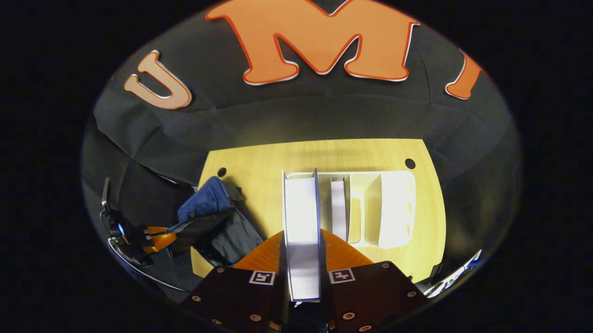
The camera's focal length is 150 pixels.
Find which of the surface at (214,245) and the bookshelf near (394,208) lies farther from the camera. The surface at (214,245).
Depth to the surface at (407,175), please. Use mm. 316 millimetres.
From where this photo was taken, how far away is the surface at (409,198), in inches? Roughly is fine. 12 inches.
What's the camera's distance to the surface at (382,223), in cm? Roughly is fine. 30 centimetres.
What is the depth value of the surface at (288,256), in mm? 115 millimetres.
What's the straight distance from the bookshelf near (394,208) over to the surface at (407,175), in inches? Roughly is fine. 4 inches.
